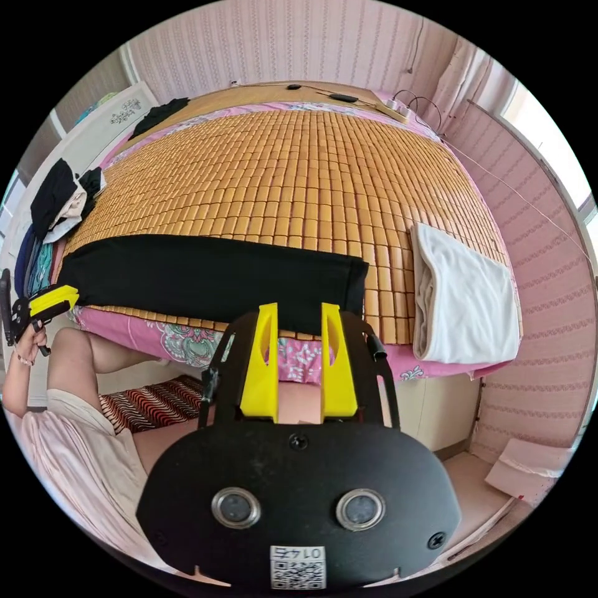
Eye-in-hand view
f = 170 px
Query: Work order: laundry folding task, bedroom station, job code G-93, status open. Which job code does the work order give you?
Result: The job code is G-93.
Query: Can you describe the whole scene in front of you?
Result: I see a bed covered by a tiled tan mat, with a black garment and a folded white cloth laid along its near edge and more clothes piled at the left. A person sits at the lower left holding a black and yellow gripper, and another gripper with yellow jaws is in the foreground. The walls are covered in patterned pink wallpaper.
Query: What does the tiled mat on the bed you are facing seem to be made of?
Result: It seems to be made of bamboo or wood tiles.
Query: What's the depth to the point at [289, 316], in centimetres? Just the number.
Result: 23
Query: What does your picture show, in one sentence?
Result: It shows a bedroom where clothes are laid out on a mat-covered bed, seen from behind a black gripper with yellow jaws.
